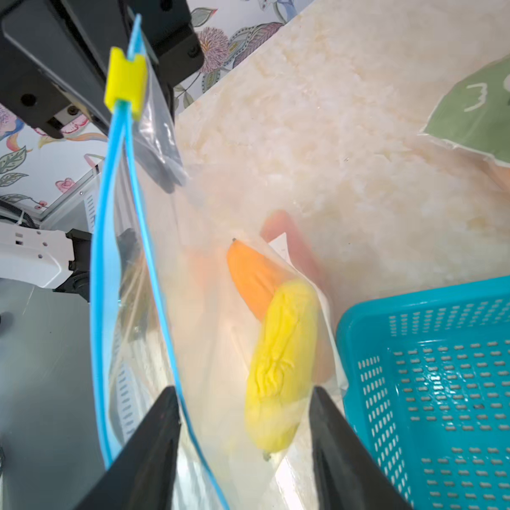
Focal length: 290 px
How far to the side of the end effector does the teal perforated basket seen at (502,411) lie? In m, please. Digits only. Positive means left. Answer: -0.249
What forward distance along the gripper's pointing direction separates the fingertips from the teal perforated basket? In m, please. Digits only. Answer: 0.122
